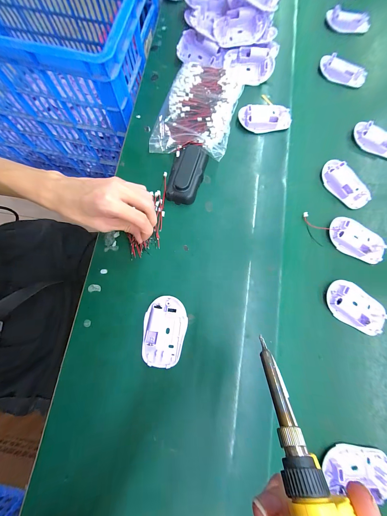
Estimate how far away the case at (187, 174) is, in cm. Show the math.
Edge pixels: (196, 144), (177, 204)
True size ≈ 10.7 cm
Apparent size = √((196 - 177)² + (204 - 144)²) = 63 px
Focal length ≈ 200 px
Depth = focal length × true size / apparent size = 200 × 10.7 / 63 = 34.0 cm
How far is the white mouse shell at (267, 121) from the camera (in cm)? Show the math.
Edge pixels: (238, 119), (291, 119)
True size ≈ 10.0 cm
Apparent size = 291 - 238 = 53 px
Depth = focal length × true size / apparent size = 200 × 10.0 / 53 = 37.7 cm
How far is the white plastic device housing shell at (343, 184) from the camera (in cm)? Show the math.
Edge pixels: (325, 163), (363, 206)
True size ≈ 10.1 cm
Apparent size = √((363 - 325)² + (206 - 163)²) = 57 px
Depth = focal length × true size / apparent size = 200 × 10.1 / 57 = 35.4 cm
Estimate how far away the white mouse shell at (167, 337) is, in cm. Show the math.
Edge pixels: (170, 295), (158, 368)
True size ≈ 10.7 cm
Apparent size = √((170 - 158)² + (368 - 295)²) = 74 px
Depth = focal length × true size / apparent size = 200 × 10.7 / 74 = 28.9 cm
